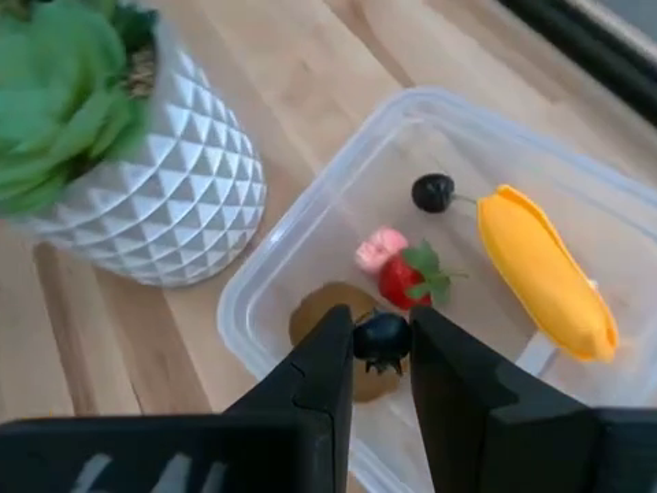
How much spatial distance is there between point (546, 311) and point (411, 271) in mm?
68

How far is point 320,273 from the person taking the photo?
284 mm

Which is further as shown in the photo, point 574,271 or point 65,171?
point 574,271

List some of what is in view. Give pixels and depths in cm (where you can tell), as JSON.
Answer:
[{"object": "red berry", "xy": [405, 278], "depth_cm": 23.5}, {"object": "tiny dark berry", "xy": [382, 333], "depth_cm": 10.0}, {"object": "brown ball", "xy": [308, 318]}]

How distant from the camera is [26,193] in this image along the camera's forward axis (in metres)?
0.19

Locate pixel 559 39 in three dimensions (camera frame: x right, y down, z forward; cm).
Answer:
(15.5, -14.0, 29.2)

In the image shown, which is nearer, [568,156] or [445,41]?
[568,156]

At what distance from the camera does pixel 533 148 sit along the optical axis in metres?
0.21

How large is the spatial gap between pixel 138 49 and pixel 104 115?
51mm

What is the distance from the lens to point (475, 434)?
0.202 ft

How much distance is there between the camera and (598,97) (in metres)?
0.28

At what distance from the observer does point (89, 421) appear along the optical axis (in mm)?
36

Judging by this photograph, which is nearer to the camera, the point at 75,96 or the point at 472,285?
the point at 75,96

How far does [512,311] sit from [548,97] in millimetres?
146

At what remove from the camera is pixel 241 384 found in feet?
0.90

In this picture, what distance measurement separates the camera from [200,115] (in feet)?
0.75

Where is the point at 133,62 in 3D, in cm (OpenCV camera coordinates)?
(-8.9, -8.5, 20.6)

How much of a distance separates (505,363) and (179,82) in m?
0.20
